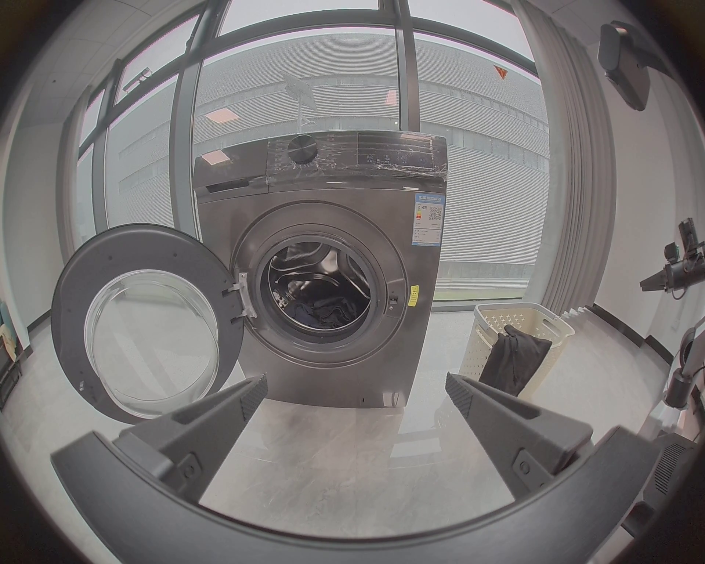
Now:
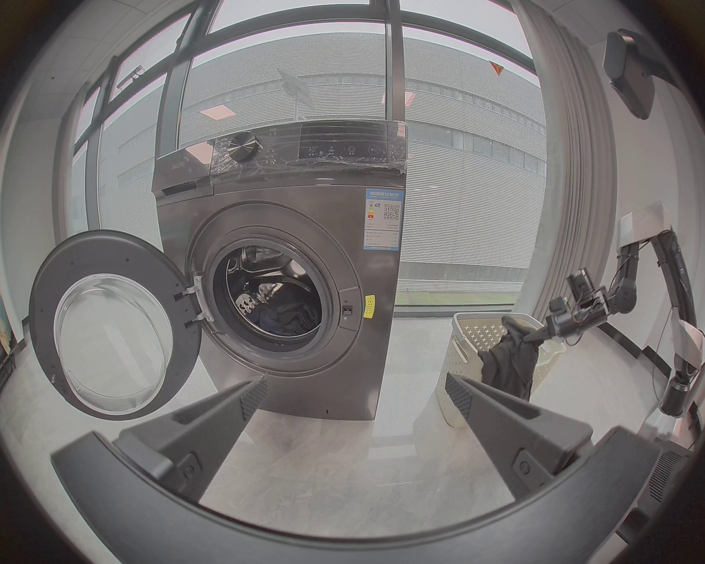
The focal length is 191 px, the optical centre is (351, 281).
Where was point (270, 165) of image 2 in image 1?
[330, 168]
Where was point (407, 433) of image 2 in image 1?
[436, 416]
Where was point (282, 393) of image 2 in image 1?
[320, 384]
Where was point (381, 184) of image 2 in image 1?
[427, 189]
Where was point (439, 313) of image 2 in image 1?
[451, 307]
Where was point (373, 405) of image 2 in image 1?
[407, 390]
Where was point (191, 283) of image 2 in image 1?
[236, 280]
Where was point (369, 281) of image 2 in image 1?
[414, 273]
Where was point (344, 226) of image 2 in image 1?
[395, 225]
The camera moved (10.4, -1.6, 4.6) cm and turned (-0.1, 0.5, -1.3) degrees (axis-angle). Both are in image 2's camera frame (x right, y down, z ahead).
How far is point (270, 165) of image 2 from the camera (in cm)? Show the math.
Match in image 1: (330, 168)
Lens distortion: too large to triangulate
Depth ≈ 29.0 cm
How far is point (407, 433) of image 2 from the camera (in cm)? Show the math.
Match in image 1: (436, 416)
Lens distortion: too large to triangulate
Depth ≈ 53.2 cm
